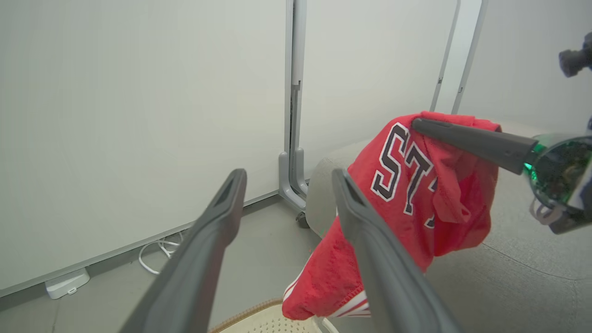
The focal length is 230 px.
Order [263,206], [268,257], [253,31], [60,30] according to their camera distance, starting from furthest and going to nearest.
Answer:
[263,206] > [268,257] > [253,31] > [60,30]

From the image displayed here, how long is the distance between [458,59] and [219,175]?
1.40 metres

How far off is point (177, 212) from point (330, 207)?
47.0 centimetres

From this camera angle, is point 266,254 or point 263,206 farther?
point 263,206

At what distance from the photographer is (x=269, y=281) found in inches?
24.87

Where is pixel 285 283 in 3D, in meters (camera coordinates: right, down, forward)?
(-0.031, 0.345, 0.626)

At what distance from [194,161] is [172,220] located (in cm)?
20.2

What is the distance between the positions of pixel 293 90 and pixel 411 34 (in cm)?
67.7

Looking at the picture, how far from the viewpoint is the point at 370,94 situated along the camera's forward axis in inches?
40.32

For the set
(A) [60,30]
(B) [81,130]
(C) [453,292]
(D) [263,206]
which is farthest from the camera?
(D) [263,206]

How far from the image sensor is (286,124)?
82.7cm

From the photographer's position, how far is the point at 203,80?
603 mm

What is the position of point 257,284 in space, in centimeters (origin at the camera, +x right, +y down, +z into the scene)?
(-10.8, 34.5, 62.3)

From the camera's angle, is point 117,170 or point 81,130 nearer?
point 81,130

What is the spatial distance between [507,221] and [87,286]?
3.206ft

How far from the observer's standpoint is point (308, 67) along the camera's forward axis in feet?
2.59

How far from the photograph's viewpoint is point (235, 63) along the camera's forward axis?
63.9 cm

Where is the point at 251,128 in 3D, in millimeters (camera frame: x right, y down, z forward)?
(-146, -104, 745)

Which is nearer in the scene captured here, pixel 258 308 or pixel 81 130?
pixel 258 308

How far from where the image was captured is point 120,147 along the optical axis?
21.31 inches

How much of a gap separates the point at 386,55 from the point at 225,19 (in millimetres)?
718

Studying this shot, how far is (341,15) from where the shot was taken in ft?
2.55

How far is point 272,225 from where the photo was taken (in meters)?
0.84
